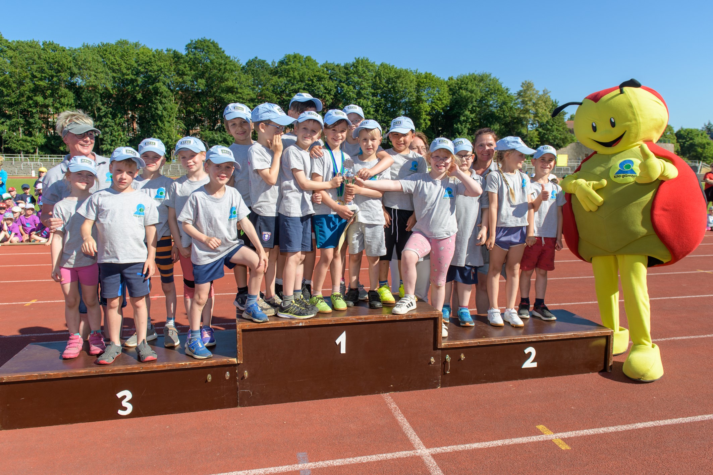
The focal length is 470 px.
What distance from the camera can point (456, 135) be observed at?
57562mm

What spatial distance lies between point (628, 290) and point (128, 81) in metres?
52.6

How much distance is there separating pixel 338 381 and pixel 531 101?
202 ft

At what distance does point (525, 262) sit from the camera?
5027 mm

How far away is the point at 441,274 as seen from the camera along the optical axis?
177 inches

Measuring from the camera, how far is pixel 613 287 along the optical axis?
4.71 metres

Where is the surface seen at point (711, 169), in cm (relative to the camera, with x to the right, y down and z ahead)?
(1153, -221, 1510)

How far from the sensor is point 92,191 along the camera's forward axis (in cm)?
422

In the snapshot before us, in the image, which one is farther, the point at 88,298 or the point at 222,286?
the point at 222,286

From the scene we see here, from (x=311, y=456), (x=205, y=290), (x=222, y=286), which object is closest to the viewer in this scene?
(x=311, y=456)

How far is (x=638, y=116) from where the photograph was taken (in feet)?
13.6

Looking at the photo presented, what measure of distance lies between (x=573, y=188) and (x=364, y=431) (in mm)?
2996

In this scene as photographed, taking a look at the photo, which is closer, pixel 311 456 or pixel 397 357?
pixel 311 456

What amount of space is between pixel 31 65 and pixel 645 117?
57.4 meters

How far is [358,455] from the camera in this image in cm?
321

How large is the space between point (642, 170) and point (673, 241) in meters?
0.70

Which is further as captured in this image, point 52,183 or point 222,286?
point 222,286

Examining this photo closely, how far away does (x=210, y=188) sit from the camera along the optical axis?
3.82 metres

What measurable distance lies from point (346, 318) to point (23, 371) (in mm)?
2441

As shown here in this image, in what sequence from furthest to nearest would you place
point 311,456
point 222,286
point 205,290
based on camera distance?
point 222,286 > point 205,290 > point 311,456

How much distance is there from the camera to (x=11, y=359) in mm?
3701

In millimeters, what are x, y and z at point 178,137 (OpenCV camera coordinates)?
(-18601, -10429, 48531)

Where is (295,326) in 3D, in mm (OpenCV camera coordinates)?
(-498, 734, 3826)
